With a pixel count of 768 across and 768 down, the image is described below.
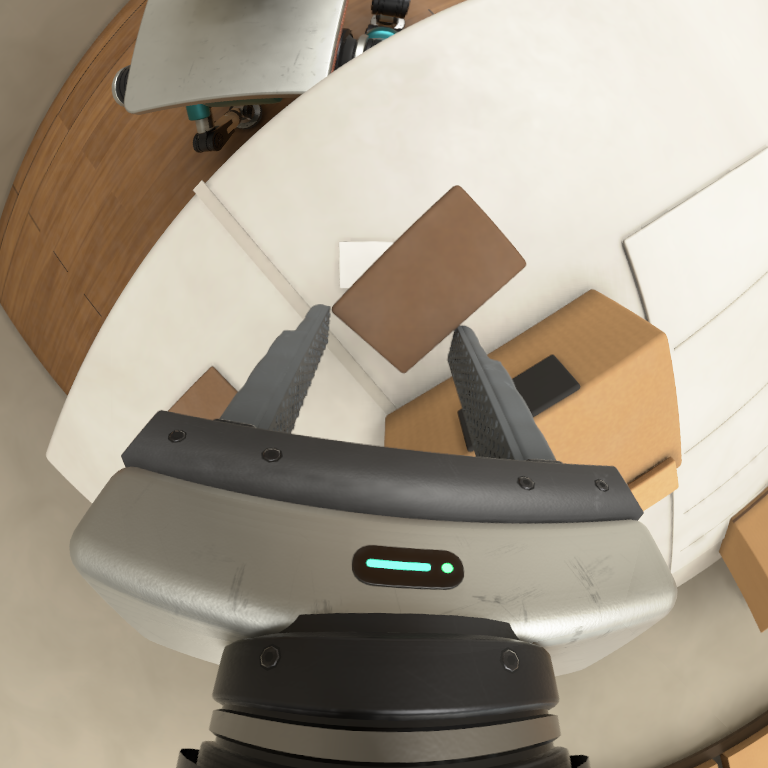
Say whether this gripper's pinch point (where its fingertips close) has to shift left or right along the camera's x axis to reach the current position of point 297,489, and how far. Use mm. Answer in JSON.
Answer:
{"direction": "left", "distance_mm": 21}

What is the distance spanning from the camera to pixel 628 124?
24.0 cm

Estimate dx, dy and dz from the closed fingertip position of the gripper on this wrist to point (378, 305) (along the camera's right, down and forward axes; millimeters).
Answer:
(-7, -13, -17)

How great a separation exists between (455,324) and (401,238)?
0.188 ft

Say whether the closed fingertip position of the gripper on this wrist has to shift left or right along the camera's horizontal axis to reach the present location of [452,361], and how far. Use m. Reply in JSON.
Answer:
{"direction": "right", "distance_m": 0.035}

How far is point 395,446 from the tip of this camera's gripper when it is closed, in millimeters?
187

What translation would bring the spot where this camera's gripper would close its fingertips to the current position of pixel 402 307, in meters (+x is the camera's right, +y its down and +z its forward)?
(0.006, -0.012, -0.016)

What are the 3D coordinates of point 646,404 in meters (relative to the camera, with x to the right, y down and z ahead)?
(0.240, 0.019, 0.256)

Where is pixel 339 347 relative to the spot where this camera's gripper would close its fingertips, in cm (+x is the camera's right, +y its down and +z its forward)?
(-5.4, -1.1, 18.1)

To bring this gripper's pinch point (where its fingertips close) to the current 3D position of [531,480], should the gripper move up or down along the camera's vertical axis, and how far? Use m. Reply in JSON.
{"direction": "down", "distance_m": 0.054}

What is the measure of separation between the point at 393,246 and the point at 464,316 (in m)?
0.056

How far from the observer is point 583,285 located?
0.342m

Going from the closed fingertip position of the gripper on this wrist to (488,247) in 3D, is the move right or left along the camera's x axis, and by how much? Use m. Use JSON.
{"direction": "right", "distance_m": 0.052}

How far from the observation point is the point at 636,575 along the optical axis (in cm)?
5.1

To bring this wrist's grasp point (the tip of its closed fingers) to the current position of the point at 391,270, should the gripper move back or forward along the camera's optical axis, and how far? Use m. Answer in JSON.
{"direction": "back", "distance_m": 0.027}

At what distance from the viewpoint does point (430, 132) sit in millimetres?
272

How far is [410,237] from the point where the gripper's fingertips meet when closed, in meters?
0.059

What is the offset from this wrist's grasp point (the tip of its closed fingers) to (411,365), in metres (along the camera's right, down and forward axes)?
(0.012, 0.019, 0.002)

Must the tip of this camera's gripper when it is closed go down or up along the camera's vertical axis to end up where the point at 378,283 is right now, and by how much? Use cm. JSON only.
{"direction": "up", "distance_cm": 2.4}

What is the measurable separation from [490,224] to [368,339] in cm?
9.4
